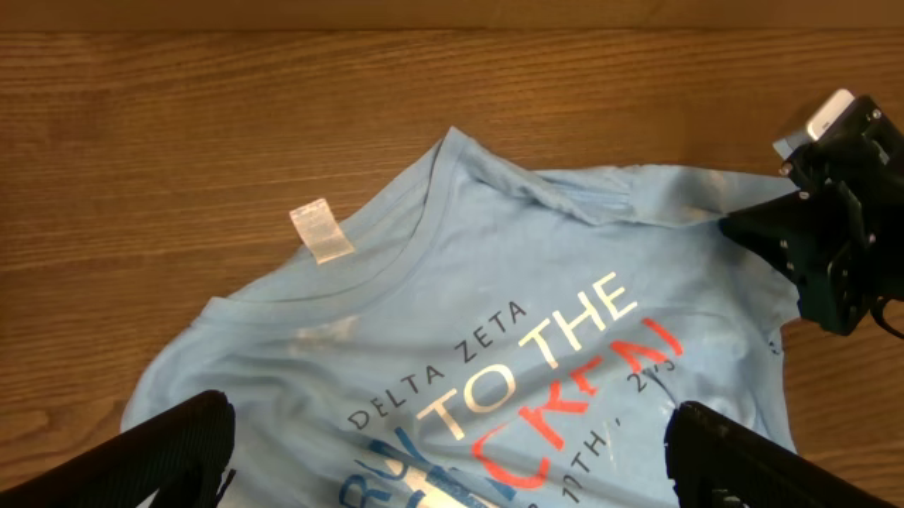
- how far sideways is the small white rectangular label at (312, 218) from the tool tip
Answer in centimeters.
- left by 9.9 centimeters
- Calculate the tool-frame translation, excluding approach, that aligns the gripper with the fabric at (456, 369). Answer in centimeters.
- right by 0.3 centimeters / down by 13.9 centimeters
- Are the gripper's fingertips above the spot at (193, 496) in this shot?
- yes
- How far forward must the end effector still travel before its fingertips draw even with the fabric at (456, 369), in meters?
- 0.181 meters
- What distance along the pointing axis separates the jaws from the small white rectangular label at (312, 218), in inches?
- 9.1 inches
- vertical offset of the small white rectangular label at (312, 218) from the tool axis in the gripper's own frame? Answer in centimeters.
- down by 4.7 centimeters
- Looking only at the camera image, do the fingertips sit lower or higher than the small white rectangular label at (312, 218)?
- lower
